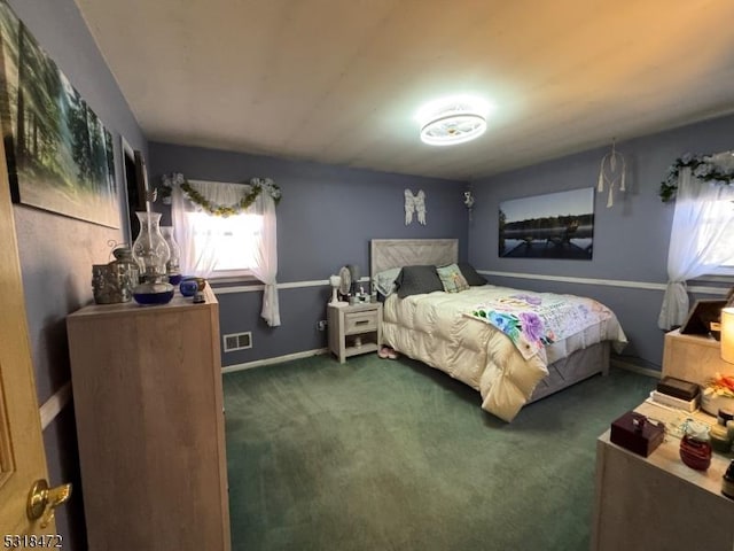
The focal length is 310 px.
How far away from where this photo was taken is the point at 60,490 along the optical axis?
2.04 feet

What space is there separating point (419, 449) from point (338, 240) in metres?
2.55

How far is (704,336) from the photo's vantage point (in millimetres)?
1330

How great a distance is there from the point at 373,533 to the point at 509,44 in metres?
2.48

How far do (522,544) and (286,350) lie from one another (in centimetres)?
282

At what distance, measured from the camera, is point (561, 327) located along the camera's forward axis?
8.50 feet

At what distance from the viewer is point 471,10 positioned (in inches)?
52.4

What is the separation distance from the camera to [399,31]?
1.45 meters

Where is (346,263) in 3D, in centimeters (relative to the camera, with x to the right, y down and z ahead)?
(-26, -16, 399)

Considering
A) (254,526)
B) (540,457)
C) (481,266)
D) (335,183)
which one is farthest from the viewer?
(481,266)

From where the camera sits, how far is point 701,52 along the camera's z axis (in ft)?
5.36

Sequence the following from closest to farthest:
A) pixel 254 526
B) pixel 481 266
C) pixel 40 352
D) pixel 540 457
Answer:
pixel 40 352 < pixel 254 526 < pixel 540 457 < pixel 481 266

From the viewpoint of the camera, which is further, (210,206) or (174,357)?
(210,206)

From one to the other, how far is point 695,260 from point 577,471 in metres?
2.28

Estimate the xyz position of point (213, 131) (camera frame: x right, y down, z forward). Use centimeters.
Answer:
(-133, -125, 268)

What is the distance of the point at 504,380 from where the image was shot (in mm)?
2342

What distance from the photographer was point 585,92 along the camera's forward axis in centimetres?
205

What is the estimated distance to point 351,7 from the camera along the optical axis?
1.31m

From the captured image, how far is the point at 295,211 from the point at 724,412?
3.51 meters

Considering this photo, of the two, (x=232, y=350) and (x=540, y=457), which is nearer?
(x=540, y=457)

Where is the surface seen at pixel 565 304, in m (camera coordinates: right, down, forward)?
(1.85, 0.27, 2.88)

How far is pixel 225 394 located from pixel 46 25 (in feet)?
8.82

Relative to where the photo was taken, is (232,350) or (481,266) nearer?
(232,350)
